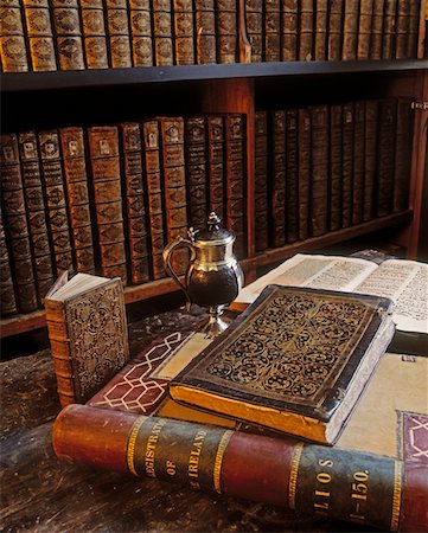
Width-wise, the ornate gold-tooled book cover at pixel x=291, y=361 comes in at 20.1 centimeters.
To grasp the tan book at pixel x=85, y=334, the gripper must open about 10.2 centimeters.
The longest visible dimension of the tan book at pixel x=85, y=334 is 16.5 centimeters.
